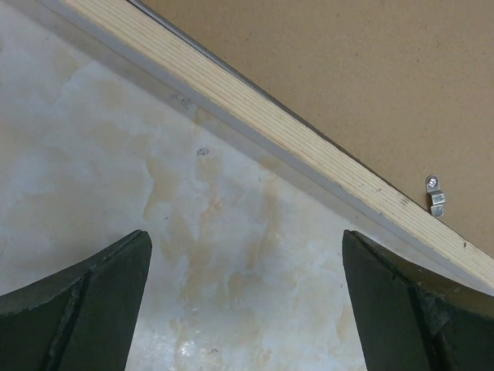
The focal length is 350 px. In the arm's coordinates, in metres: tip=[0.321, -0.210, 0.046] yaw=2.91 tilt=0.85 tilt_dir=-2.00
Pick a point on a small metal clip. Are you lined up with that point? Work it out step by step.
Small metal clip: pixel (437, 197)
Where the gripper would land if it went straight down: (233, 231)
Gap right in the picture ≈ 0.110 m
Gap up in the picture ≈ 0.017 m
Picture right, in the arm's axes = (cos(yaw), sin(yaw)) = (cos(2.91), sin(2.91)) = (-0.973, 0.230)
Picture up, in the arm's axes = (-sin(yaw), cos(yaw)) = (-0.230, -0.973)
Move = gap right × picture right + gap up × picture up = 0.110 × (-0.973, 0.230) + 0.017 × (-0.230, -0.973) = (-0.111, 0.009) m
New position = tip + move = (0.321, -0.210) + (-0.111, 0.009) = (0.210, -0.201) m
Distance to move = √((-0.111)² + 0.009²) = 0.111 m
Lined up (within 0.02 m)? 0.111 ≥ 0.02, so no
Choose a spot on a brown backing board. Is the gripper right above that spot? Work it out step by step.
Brown backing board: pixel (437, 85)
Where the gripper would land if it went straight down: (233, 231)
Gap right in the picture ≈ 0.108 m
Gap up in the picture ≈ 0.077 m
Picture right, in the arm's axes = (cos(yaw), sin(yaw)) = (cos(2.91), sin(2.91)) = (-0.973, 0.230)
Picture up, in the arm's axes = (-sin(yaw), cos(yaw)) = (-0.230, -0.973)
Move = gap right × picture right + gap up × picture up = 0.108 × (-0.973, 0.230) + 0.077 × (-0.230, -0.973) = (-0.123, -0.050) m
New position = tip + move = (0.321, -0.210) + (-0.123, -0.050) = (0.198, -0.260) m
Distance to move = √((-0.123)² + (-0.050)²) = 0.133 m
Lined up (within 0.02 m)? 0.133 ≥ 0.02, so no
